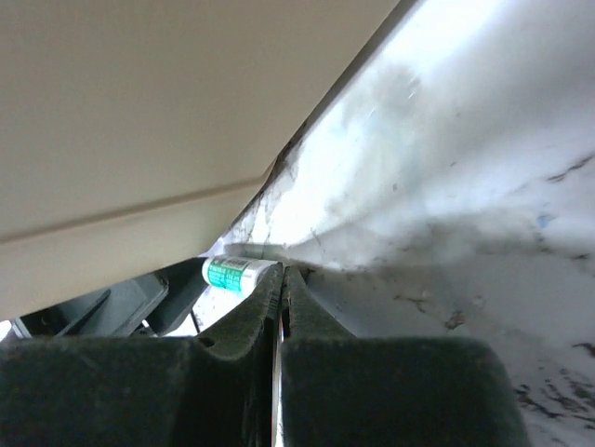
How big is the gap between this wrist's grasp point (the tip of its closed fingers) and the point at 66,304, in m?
0.15

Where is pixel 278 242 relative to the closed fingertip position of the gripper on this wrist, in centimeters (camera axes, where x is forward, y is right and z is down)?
(1.0, -0.4, -1.2)

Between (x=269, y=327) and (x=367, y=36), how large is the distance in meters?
0.07

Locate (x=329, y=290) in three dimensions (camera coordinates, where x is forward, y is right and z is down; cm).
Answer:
(13.4, 1.1, 2.3)

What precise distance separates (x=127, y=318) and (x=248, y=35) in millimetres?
182

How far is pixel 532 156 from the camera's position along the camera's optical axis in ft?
0.21

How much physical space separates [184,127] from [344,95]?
47 mm

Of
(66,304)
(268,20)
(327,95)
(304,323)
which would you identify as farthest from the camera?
(66,304)

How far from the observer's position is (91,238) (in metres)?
0.11

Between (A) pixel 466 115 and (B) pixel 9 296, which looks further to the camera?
(B) pixel 9 296

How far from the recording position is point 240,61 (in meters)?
0.07

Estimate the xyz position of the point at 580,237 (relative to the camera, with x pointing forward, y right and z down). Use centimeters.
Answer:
(6.2, 4.8, 0.2)

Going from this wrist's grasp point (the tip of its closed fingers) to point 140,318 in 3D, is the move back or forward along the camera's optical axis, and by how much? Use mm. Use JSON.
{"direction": "forward", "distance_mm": 51}

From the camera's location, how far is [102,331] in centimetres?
20.5

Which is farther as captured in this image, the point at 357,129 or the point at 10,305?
the point at 10,305

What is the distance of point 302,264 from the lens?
0.14 meters

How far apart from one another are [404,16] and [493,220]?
4.9 centimetres

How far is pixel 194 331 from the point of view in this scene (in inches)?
13.63

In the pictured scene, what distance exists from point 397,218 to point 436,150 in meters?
0.02

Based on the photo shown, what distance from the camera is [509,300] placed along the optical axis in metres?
0.08

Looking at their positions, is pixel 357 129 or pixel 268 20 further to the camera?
pixel 357 129

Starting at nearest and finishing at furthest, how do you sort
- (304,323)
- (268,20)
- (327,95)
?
(268,20) → (304,323) → (327,95)

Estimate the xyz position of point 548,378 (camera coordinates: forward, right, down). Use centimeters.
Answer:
(7.3, 5.0, 3.1)

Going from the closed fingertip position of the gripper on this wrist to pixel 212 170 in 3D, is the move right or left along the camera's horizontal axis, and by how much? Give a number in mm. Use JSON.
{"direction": "left", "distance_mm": 20}

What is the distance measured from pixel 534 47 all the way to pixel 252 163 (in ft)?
0.26

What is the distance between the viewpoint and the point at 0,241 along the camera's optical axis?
0.08 m

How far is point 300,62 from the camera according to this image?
0.257ft
